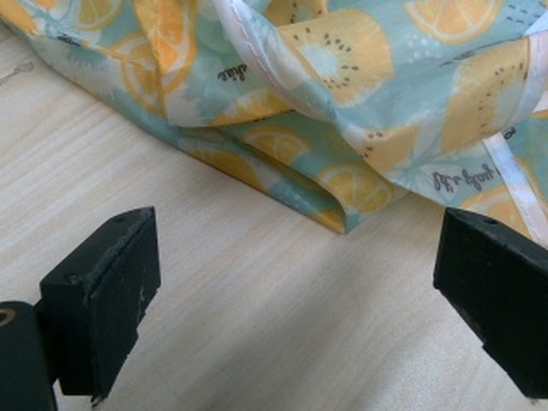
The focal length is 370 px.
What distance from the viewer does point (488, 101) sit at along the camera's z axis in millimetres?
104

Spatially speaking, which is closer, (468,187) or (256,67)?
(256,67)

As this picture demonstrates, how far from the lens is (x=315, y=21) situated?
0.110 m

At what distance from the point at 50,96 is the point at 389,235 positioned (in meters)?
0.150

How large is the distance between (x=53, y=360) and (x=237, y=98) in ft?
0.271

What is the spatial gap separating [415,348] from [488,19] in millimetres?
108

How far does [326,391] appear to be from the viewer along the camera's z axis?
0.120 metres

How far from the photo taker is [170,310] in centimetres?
12.5

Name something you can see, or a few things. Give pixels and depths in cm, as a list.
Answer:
- cloth (382, 95): 10.7 cm

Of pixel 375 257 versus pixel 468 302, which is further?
pixel 375 257

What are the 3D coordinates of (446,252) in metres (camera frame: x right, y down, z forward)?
(0.042, 0.012, 0.092)

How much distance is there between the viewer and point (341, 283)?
136mm

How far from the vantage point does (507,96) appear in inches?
4.13

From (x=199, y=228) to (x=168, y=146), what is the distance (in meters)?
0.038

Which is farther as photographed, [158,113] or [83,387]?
[158,113]

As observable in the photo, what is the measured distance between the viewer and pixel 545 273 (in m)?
0.066

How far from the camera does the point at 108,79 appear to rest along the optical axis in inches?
5.58

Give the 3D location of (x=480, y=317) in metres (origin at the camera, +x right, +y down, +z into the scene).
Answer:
(0.045, 0.025, 0.082)
